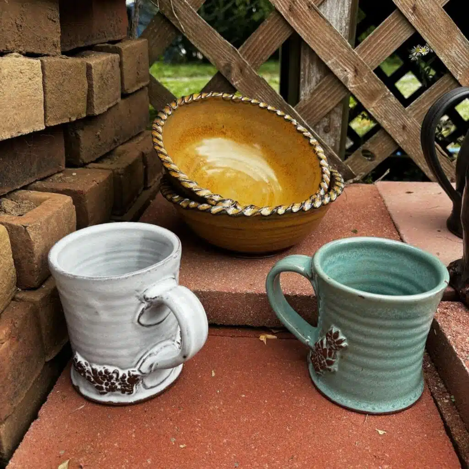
Question: What's the actual width across the white ceramic mug seen at column 126, row 310?
Answer: about 4.9 inches

Question: How long is it, the mug rim seen at column 376, row 295?
Answer: about 3.8 inches

Question: What's the teal ceramic mug seen at column 366, row 319's width?
Answer: about 4.8 inches

Question: Depth estimate for the white ceramic mug seen at column 126, row 310, please.
Answer: about 20.9 inches

